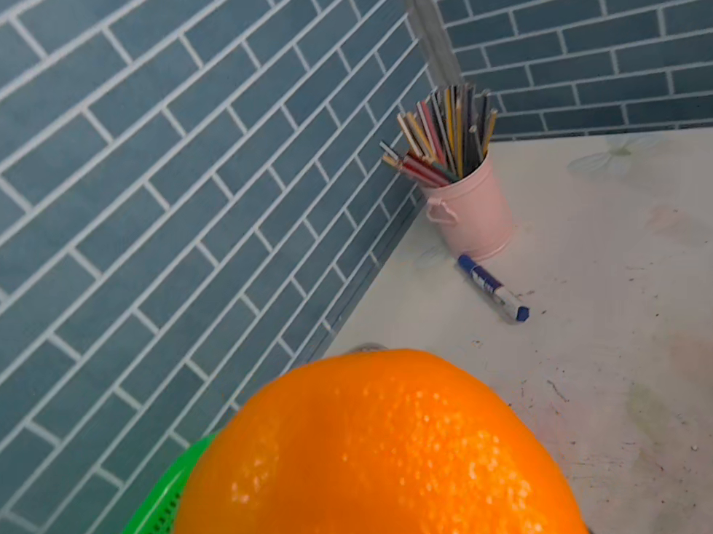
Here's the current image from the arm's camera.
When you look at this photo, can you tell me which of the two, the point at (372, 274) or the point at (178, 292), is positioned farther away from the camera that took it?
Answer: the point at (372, 274)
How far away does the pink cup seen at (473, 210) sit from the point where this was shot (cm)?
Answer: 57.5 centimetres
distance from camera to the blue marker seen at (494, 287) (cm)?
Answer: 55.6 centimetres
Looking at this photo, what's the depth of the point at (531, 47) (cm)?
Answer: 70.1 centimetres
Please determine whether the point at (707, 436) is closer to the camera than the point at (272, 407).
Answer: no
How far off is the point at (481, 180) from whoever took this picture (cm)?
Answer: 55.8 centimetres
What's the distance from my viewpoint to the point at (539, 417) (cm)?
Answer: 45.1 centimetres
